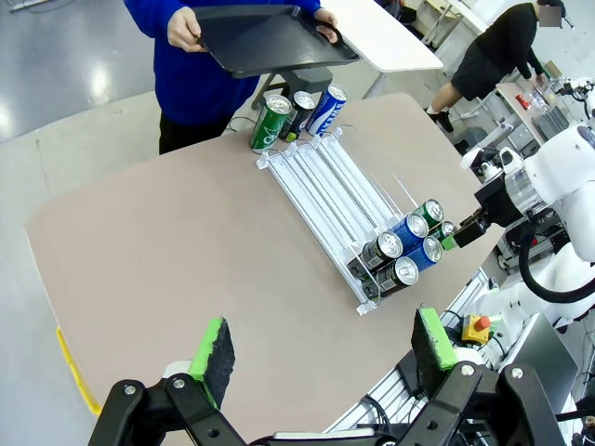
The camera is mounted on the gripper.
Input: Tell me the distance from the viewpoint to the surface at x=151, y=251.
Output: Approx. 53.3 cm
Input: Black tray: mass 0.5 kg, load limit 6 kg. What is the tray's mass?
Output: The tray's mass is 0.5 kg.
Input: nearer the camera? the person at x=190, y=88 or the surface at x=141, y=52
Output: The person at x=190, y=88
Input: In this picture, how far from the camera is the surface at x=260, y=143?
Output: Approx. 68.2 cm
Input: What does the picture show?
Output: A robot workspace with drink cans on a rack on a table, and a person in blue holding a black tray nearby.
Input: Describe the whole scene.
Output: A table holds a sloped rack with several drink cans, and more cans stand at the rack's far end. A person in a blue top holds a black tray beside the table, while a white robot arm reaches in from the right. Another person in dark clothes is bending over in the background.
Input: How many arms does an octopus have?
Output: Eight arms
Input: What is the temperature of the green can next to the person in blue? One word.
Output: Unknown
